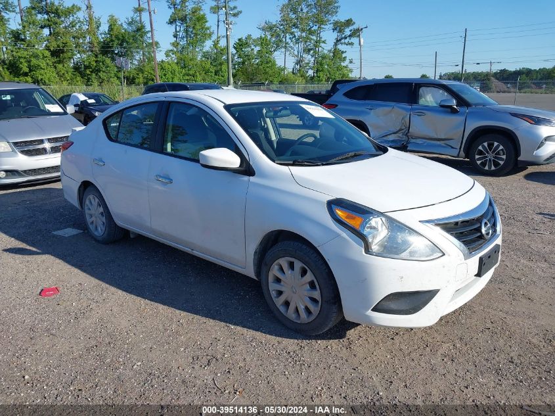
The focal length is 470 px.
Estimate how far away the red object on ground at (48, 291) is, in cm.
411.7
